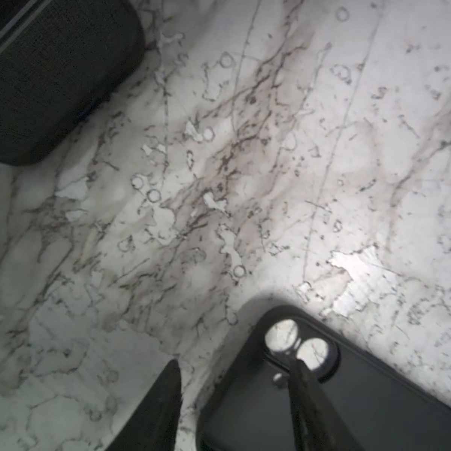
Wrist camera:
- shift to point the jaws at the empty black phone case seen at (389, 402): right by 0.076m and down by 0.034m
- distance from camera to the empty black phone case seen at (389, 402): 0.120m
